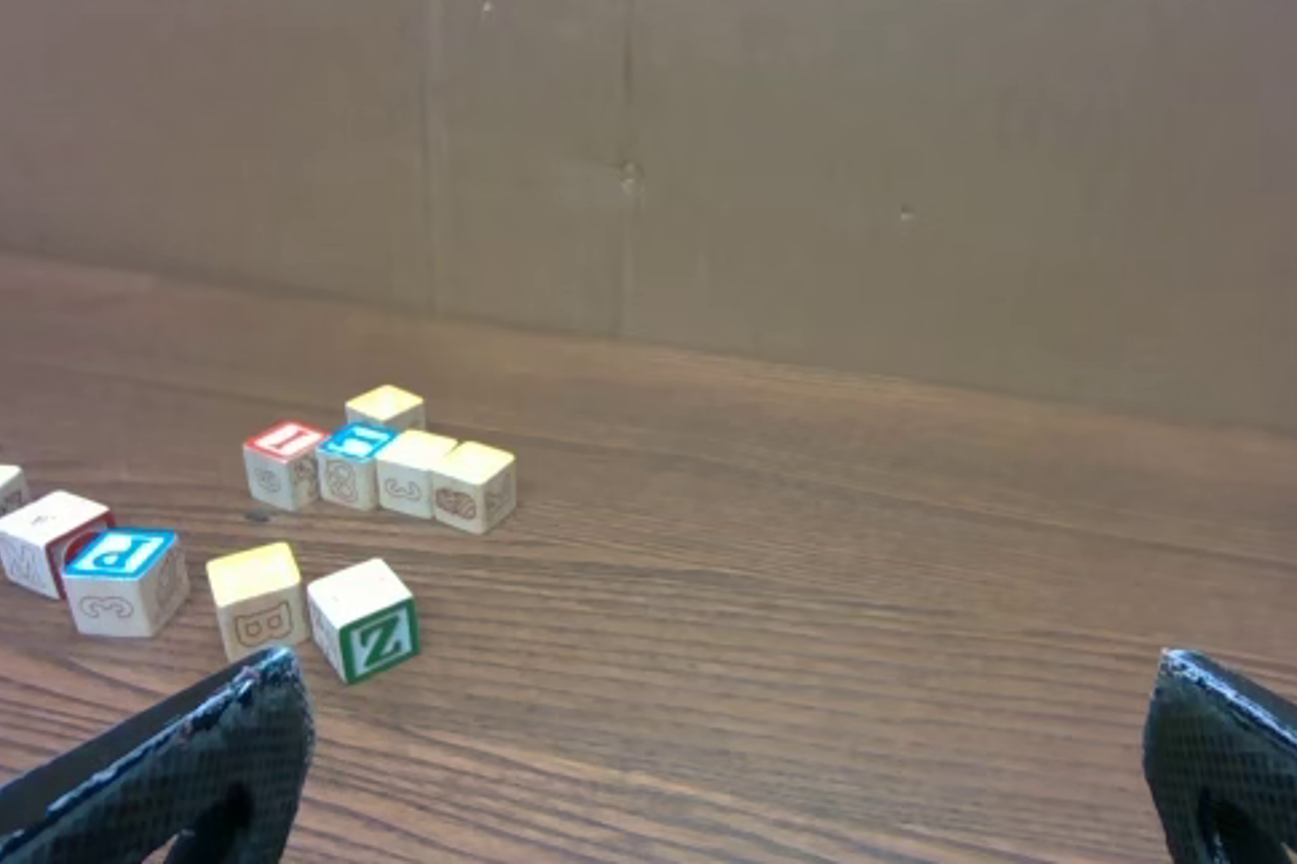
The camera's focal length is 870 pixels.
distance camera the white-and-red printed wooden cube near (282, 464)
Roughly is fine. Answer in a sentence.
The range from the camera to the white-and-red printed wooden cube near (282, 464) is 16 inches.

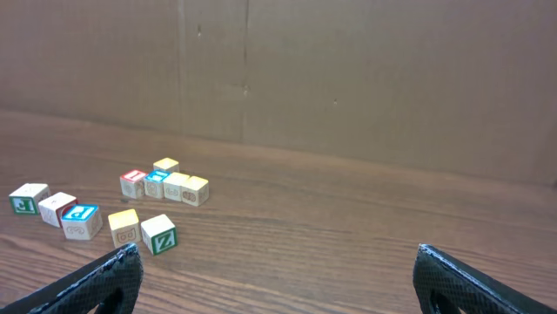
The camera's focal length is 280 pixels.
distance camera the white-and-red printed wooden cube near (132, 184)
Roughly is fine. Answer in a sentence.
The range from the camera to the white-and-red printed wooden cube near (132, 184) is 16 inches.

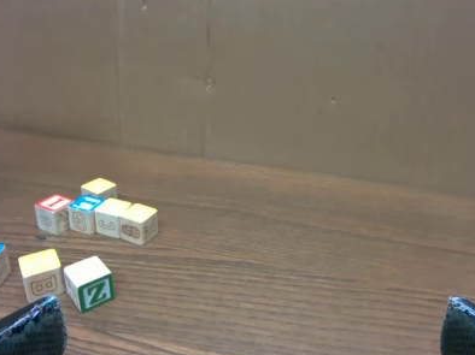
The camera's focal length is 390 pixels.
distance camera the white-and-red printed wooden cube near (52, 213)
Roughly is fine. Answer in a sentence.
The range from the camera to the white-and-red printed wooden cube near (52, 213) is 16 inches.

